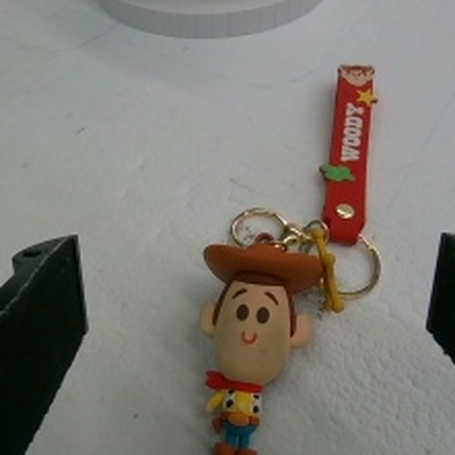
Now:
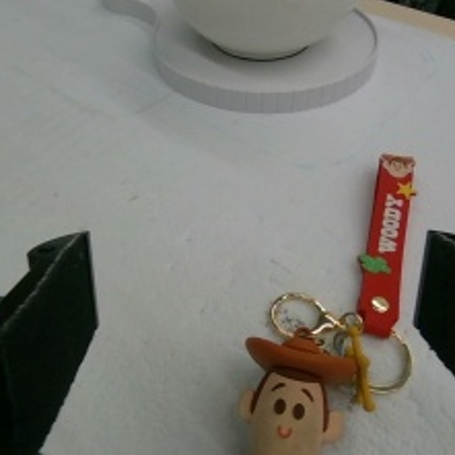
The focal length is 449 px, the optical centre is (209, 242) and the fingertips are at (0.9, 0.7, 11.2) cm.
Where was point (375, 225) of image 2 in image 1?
[336, 135]
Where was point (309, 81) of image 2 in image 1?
[261, 0]
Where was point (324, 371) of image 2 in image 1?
[288, 274]
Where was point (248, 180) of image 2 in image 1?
[201, 103]
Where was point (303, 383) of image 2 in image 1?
[266, 287]
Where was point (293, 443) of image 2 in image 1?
[259, 348]
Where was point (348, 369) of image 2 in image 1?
[313, 268]
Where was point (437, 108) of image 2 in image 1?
[396, 21]
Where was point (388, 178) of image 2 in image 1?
[347, 87]
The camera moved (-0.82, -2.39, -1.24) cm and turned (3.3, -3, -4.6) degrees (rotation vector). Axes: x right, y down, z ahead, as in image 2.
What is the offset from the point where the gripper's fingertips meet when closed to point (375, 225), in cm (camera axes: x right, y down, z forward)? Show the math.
Match in image 1: (336, 135)
Lens distortion: small
Without the rotation = (336, 135) rotated by (-3.3, 3, 4.6) degrees = (367, 172)
Parallax in y = 172 - 225 = -53 px
Pixels from centre = 172 - 242 = -70 px
Depth = (focal length * move down - pixels from centre * move ahead) / parallax = (449 * (-2.39) - (-70) * (-1.24)) / (-53) = (-1073.11 - 86.8) / (-53) = -1159.91 / (-53) = 21.9 cm
Right of the camera = (x - centre x) * depth / focal length = (375 - 209) * 21.9 / 449 = 8.1 cm
Down from the camera = (y - centre y) * depth / focal length = (225 - 242) * 21.9 / 449 = -0.8 cm
From the fingertips = (right, down, depth) - fingertips = (8.1, -0.8, 21.9) - (0.9, 0.7, 11.2) = (7.2, -1.5, 10.7) cm
If I closed now, would that point be between the fingertips? no
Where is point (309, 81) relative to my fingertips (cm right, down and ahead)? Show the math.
Match in image 1: (261, 0)
Lens distortion: small
Without the rotation = (261, 0) rotated by (-3.3, 3, 4.6) degrees = (301, 36)
Parallax in y = 36 - 81 = -45 px
Pixels from centre = 36 - 242 = -206 px
Depth = (focal length * move down - pixels from centre * move ahead) / parallax = (449 * (-2.39) - (-206) * (-1.24)) / (-45) = (-1073.11 - 255.44) / (-45) = -1328.55 / (-45) = 29.5 cm
Right of the camera = (x - centre x) * depth / focal length = (309 - 209) * 29.5 / 449 = 6.6 cm
Down from the camera = (y - centre y) * depth / focal length = (81 - 242) * 29.5 / 449 = -10.6 cm
From the fingertips = (right, down, depth) - fingertips = (6.6, -10.6, 29.5) - (0.9, 0.7, 11.2) = (5.7, -11.3, 18.3) cm
If I closed now, would that point be between the fingertips? no
